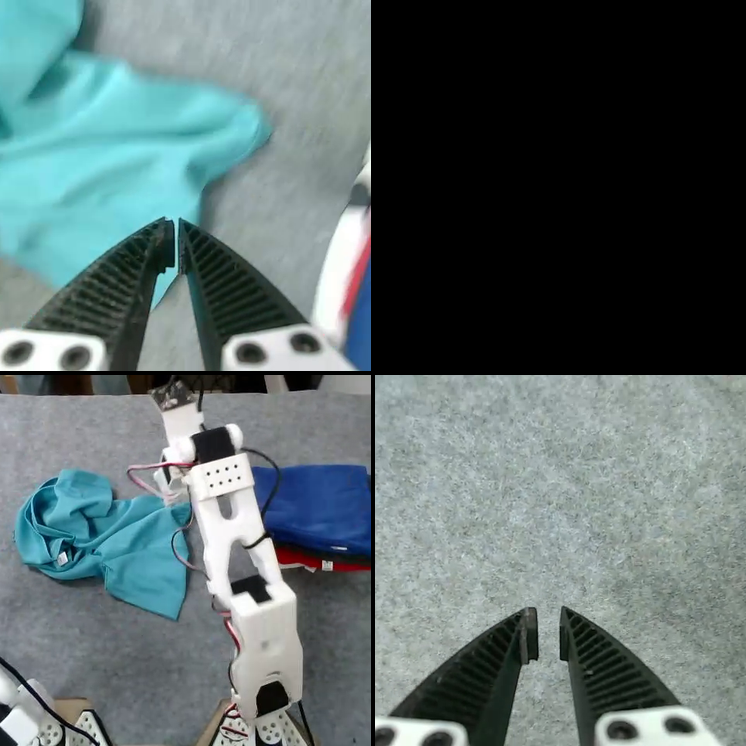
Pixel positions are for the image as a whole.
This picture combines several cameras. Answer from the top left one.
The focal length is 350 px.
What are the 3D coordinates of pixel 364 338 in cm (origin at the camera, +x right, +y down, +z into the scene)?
(8.5, 7.2, 16.6)

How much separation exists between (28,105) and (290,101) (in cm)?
16.3

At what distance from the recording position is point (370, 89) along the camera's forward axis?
215mm

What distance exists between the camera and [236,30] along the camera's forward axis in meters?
0.213

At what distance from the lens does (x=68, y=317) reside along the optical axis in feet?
0.282

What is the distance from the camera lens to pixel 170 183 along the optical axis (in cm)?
22.2

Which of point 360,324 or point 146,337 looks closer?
point 360,324

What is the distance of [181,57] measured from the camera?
0.217 meters

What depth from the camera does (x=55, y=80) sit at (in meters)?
0.217

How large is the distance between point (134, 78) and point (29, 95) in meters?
0.066

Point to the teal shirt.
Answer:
[109,148]

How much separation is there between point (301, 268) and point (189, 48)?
6.30 inches

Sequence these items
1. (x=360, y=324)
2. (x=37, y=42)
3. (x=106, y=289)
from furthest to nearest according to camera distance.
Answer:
(x=37, y=42) > (x=360, y=324) > (x=106, y=289)

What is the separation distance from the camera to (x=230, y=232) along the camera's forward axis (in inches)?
9.21

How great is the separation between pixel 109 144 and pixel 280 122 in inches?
4.28

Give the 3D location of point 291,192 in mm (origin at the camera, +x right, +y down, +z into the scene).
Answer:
(69, 5, 227)

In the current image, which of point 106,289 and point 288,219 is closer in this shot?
point 106,289

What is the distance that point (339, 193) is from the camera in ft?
0.741
